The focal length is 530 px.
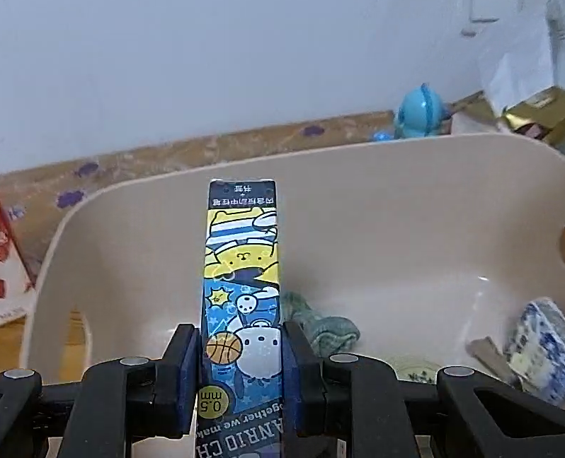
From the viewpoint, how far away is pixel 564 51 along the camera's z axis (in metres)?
0.61

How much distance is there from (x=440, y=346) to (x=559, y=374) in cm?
8.6

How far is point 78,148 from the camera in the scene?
1.796ft

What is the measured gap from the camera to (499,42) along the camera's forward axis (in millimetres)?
439

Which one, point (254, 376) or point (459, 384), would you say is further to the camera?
point (254, 376)

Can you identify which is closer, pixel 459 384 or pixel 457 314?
pixel 459 384

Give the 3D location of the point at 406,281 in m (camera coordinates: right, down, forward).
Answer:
(0.088, 0.037, 0.365)

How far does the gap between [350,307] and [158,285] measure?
0.423ft

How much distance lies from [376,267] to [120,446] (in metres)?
0.30

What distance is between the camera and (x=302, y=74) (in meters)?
0.56

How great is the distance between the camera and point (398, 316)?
0.35 m

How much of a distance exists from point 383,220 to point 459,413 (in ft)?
0.84

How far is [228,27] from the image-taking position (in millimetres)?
508

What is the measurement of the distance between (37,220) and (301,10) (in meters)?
0.34

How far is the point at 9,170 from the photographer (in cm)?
54.2

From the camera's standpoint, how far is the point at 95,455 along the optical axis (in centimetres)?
6.8

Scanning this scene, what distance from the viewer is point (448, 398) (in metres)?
0.09

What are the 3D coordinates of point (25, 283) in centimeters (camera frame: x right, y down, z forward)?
(-18.8, 4.1, 35.5)

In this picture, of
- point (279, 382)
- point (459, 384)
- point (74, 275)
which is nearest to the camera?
point (459, 384)

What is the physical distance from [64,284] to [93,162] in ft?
1.08

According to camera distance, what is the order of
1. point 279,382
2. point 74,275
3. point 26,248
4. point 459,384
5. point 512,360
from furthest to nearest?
point 26,248
point 512,360
point 74,275
point 279,382
point 459,384

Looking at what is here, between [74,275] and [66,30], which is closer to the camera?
[74,275]

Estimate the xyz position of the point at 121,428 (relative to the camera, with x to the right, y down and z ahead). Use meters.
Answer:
(-0.025, 0.032, 0.076)
